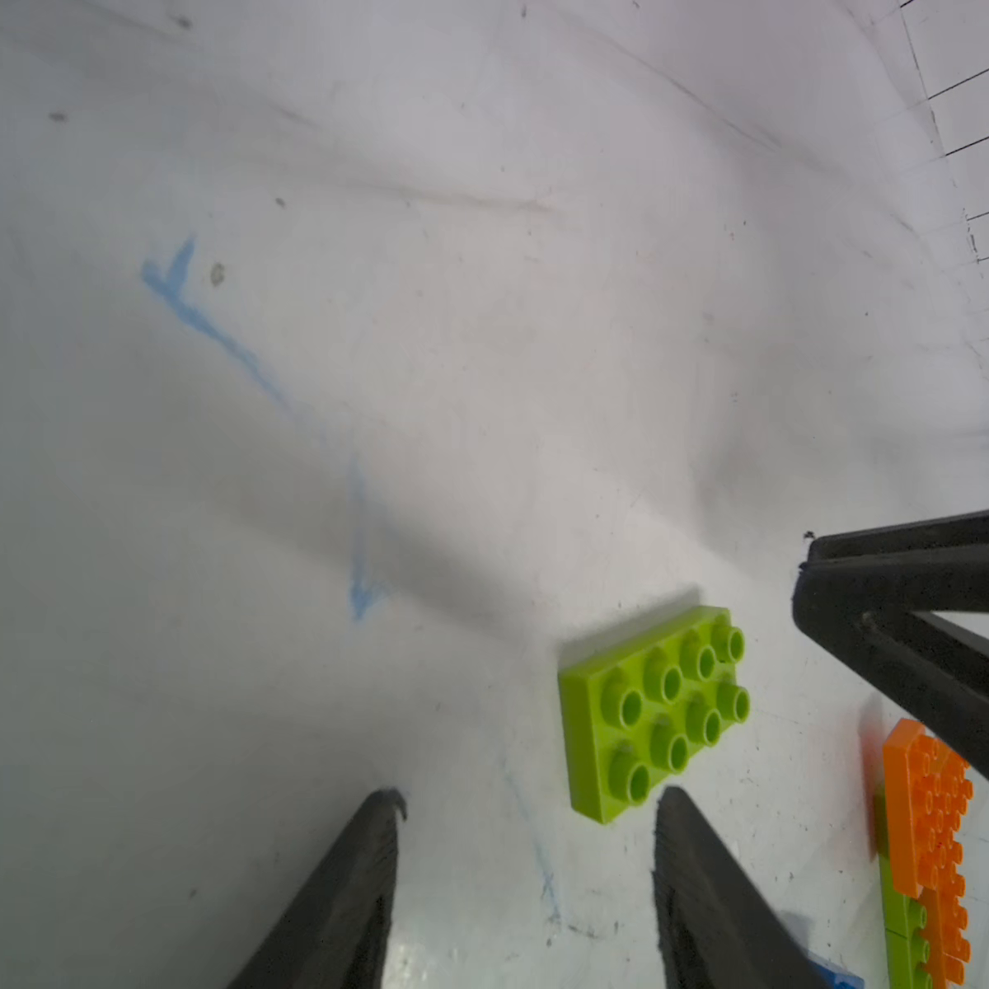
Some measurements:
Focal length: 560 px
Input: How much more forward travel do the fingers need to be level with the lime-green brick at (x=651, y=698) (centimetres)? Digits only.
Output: 3.7
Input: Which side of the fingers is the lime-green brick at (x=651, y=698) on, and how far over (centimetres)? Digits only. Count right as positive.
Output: +3.8
